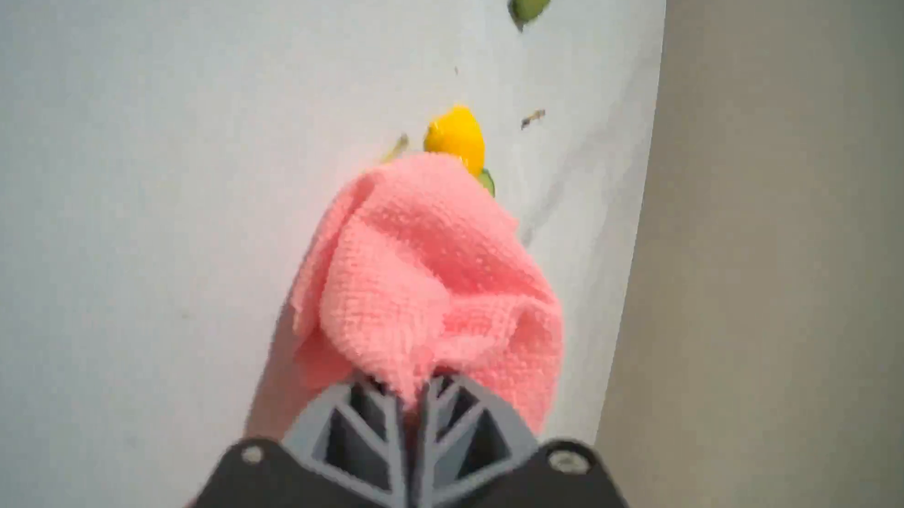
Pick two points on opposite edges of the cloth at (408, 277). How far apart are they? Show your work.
Physical span: about 7.2 cm
Opposite edges: (304, 258), (561, 307)
Span in the image = sqrt((561 - 304)^2 + (307 - 258)^2) = 262 px
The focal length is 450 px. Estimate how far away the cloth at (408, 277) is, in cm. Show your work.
Depth = focal length * physical span / span in the image = 450 * 7.2 / 262 = 12.4 cm
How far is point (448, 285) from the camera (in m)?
0.125
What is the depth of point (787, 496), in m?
0.727
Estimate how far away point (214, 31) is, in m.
0.085
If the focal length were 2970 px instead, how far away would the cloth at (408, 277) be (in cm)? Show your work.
Depth = focal length * physical span / span in the image = 2970 * 7.2 / 262 = 81.6 cm
